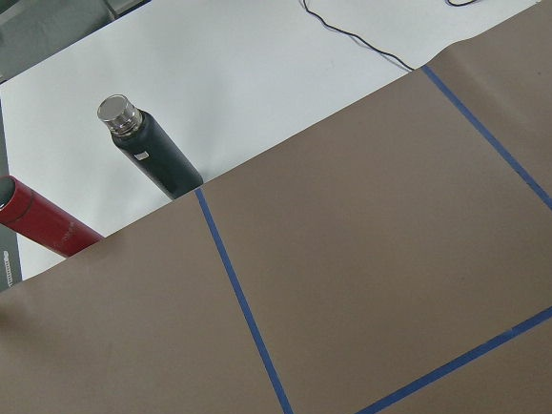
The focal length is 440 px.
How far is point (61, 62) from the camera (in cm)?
108.3
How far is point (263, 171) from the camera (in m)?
0.672
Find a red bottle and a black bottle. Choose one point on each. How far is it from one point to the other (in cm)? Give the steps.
Red bottle: pixel (26, 212), depth ≈ 61.1 cm
Black bottle: pixel (138, 135), depth ≈ 65.2 cm
Gap in the image plane ≈ 18.1 cm
Depth gap = 65.2 - 61.1 = 4.1 cm
Distance = √(gap in the image plane² + depth gap²) = √(18.1² + 4.1²) = 18.6 cm
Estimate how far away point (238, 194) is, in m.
0.664
